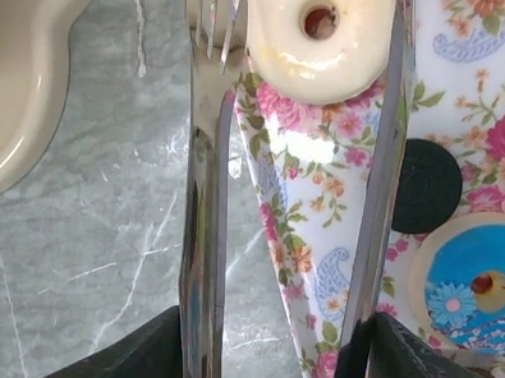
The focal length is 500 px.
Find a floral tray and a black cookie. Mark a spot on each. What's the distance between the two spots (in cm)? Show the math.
Floral tray: pixel (496, 33), depth ~ 23.6 cm
Black cookie: pixel (431, 183), depth ~ 23.9 cm
Offset across the image ~ 7.7 cm
Depth offset = 23.9 - 23.6 = 0.3 cm
Straight-line distance = sqrt(offset across the image**2 + depth offset**2) = sqrt(7.7**2 + 0.3**2) = 7.7 cm
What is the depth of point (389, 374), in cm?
11.6
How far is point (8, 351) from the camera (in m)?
0.295
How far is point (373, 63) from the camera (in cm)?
21.6
